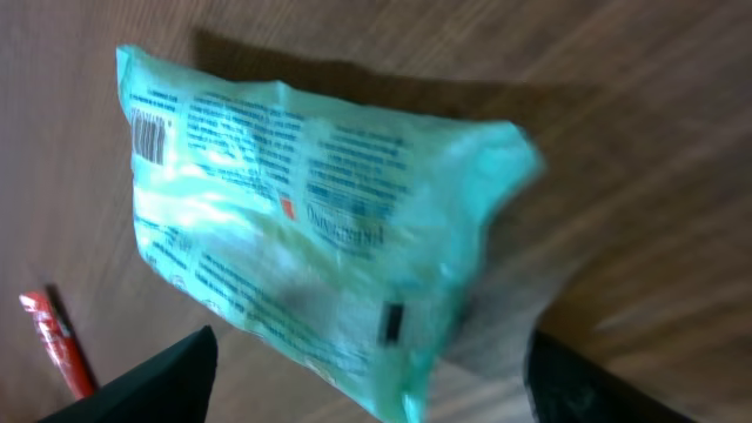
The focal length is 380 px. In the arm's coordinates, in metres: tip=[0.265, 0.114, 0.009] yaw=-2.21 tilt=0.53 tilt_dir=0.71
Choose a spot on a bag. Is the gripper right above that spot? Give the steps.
Bag: pixel (317, 199)
Where the gripper would land: (371, 350)
Gap right in the picture ≈ -0.010 m
Gap up in the picture ≈ 0.039 m
Picture right, in the arm's axes = (cos(yaw), sin(yaw)) = (cos(-2.21), sin(-2.21)) = (-0.597, -0.803)
Picture up, in the arm's axes = (-sin(yaw), cos(yaw)) = (0.803, -0.597)
Move = gap right · picture right + gap up · picture up = -0.010 · (-0.597, -0.803) + 0.039 · (0.803, -0.597) = (0.037, -0.015) m
Target = tip + move = (0.265, 0.114) + (0.037, -0.015) = (0.302, 0.099) m
Length of the move = √(0.037² + (-0.015)²) = 0.040 m
Lined up (within 0.02 m)? 0.040 ≥ 0.02, so no
